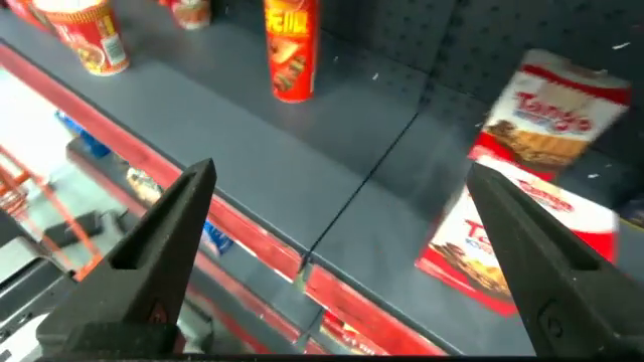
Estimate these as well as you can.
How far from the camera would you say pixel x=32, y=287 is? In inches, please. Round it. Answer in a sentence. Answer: The camera sees pixel x=32, y=287 at a depth of 17 in.
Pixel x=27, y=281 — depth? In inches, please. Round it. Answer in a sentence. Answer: Pixel x=27, y=281 lies at roughly 17 in from the camera.
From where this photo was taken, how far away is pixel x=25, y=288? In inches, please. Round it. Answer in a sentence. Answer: The depth of pixel x=25, y=288 is 16 in.
